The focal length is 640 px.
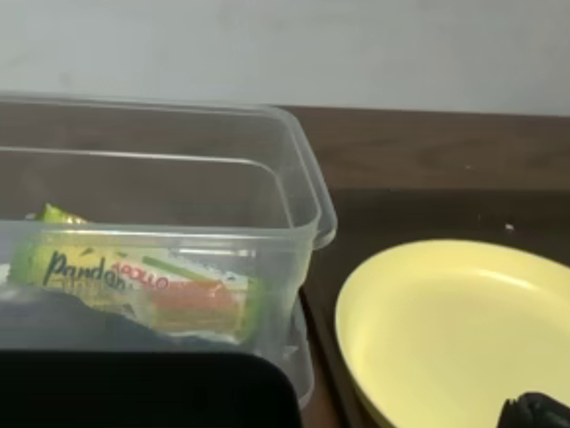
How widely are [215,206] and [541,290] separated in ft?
0.669

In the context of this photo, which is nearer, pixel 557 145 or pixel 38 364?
pixel 38 364

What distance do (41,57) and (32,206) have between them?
0.239 m

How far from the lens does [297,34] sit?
584 millimetres

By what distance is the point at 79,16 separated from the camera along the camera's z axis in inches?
21.16

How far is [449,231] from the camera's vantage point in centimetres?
46.0

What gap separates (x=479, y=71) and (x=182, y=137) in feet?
1.273

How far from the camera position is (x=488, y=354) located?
35.5 centimetres

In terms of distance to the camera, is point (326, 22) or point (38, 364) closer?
point (38, 364)

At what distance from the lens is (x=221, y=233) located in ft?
0.807

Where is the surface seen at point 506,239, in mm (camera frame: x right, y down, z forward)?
(153, 18, 460)

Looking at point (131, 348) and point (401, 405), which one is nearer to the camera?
point (131, 348)

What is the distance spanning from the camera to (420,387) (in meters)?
0.327

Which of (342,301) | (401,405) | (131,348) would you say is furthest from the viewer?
(342,301)

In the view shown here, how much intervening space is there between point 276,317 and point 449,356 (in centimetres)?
11.5

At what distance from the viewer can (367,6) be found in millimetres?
583

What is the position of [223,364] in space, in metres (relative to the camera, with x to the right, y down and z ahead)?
(-0.027, 0.065, 0.273)

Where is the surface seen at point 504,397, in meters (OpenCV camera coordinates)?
(0.109, 0.092, 0.330)

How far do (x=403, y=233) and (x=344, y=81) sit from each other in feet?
0.721

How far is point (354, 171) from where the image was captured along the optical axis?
522mm

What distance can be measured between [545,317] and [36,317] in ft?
0.943

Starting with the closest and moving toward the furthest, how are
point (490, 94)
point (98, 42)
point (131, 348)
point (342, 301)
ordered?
point (131, 348)
point (342, 301)
point (98, 42)
point (490, 94)

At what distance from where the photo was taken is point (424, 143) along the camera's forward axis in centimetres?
58.7
